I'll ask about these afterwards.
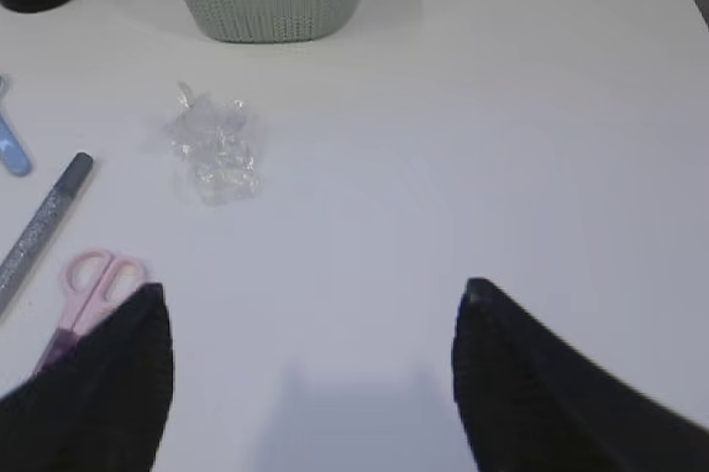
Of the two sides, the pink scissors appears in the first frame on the left.
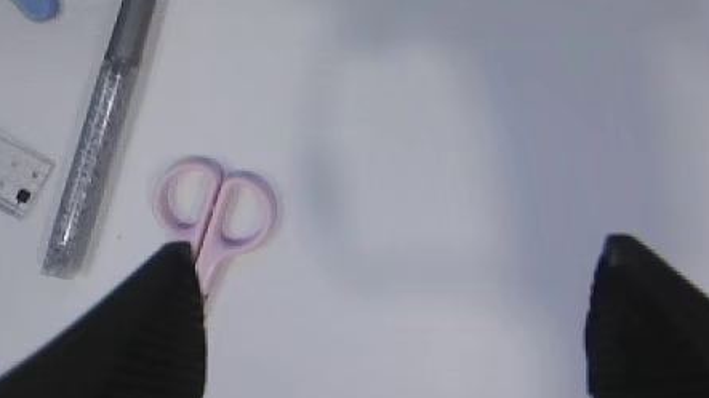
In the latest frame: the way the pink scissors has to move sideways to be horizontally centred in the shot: right.
